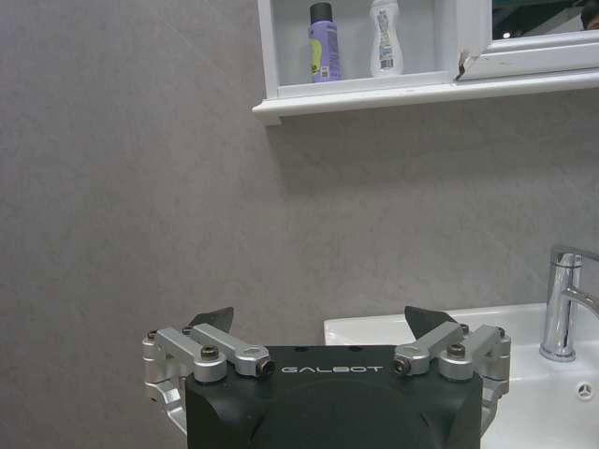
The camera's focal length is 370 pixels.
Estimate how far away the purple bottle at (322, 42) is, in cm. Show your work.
Actual size ≈ 4.0 cm
Edges: (311, 43), (337, 41)
Apparent size = √((337 - 311)² + (43 - 41)²) = 26 px
Distance = focal length · actual size / apparent size = 370 · 4.0 / 26 = 56.9 cm
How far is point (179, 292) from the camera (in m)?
0.703
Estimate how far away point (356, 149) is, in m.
0.646
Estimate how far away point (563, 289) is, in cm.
58.5
